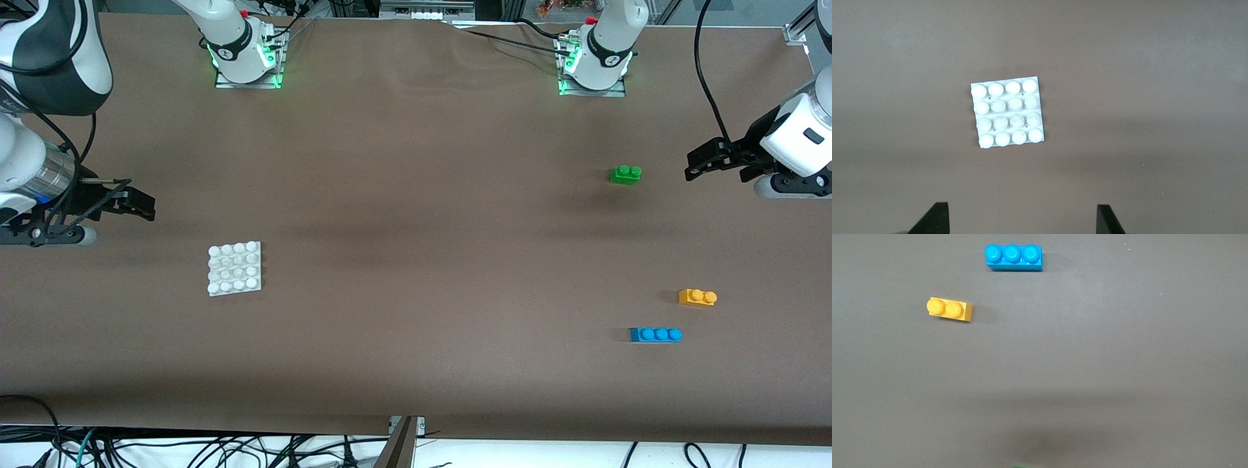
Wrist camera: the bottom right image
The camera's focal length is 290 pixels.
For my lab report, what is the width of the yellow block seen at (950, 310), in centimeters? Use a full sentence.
The yellow block seen at (950, 310) is roughly 3.3 centimeters across.
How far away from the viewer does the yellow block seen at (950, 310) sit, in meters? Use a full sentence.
The depth of the yellow block seen at (950, 310) is 0.487 meters.
